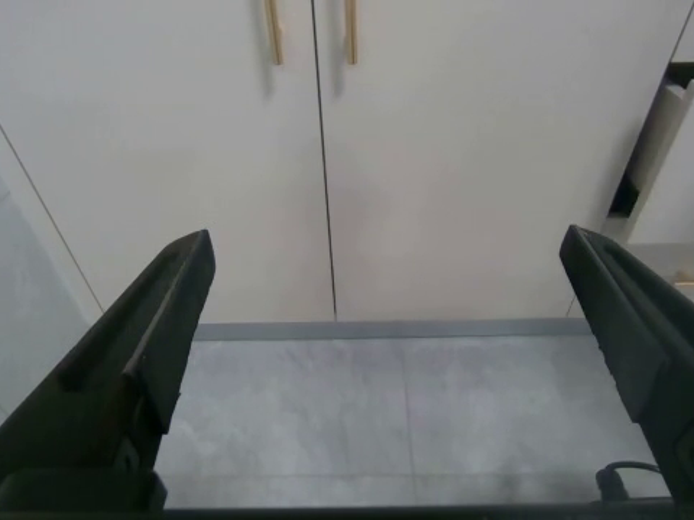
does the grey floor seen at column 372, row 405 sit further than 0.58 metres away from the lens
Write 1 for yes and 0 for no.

1

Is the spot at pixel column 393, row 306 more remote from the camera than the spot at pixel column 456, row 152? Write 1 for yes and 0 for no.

1

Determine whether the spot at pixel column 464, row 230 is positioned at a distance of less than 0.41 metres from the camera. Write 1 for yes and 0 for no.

0

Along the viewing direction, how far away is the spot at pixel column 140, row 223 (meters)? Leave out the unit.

0.705

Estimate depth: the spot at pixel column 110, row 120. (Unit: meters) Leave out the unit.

0.591

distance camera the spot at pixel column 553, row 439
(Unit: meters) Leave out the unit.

0.814

